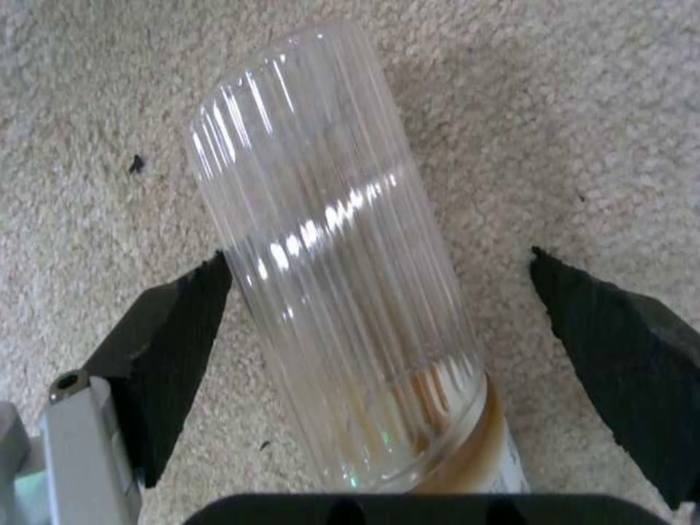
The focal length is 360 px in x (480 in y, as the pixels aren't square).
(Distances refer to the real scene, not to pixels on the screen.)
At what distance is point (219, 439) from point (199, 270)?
0.07m

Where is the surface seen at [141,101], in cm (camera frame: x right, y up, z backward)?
(-7.7, 4.4, -13.1)

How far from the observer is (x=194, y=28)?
0.12 meters

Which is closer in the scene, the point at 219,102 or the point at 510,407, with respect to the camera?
the point at 219,102

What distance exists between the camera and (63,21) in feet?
0.43

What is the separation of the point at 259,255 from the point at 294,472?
0.07 metres

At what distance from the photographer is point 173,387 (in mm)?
88

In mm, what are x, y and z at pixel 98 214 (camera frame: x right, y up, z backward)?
(-103, 14, -143)

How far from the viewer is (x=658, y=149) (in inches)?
3.90

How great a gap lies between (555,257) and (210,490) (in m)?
0.15

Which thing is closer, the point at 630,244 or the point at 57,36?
the point at 630,244

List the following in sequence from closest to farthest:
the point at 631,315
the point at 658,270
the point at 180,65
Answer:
1. the point at 631,315
2. the point at 658,270
3. the point at 180,65

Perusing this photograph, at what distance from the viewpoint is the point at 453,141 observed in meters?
0.11

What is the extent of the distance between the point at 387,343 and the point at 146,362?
0.06 m

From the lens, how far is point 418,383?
0.10 m

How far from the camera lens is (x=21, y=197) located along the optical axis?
0.15 m

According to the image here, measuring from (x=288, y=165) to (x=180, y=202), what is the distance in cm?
6.0

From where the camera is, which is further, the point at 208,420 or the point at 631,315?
the point at 208,420

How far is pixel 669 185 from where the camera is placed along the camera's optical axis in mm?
100

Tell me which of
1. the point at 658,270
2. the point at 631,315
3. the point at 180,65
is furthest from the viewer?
the point at 180,65

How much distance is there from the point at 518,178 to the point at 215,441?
0.14 m

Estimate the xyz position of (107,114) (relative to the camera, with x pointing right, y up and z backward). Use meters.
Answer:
(-0.093, 0.042, -0.135)

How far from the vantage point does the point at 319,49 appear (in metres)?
0.10
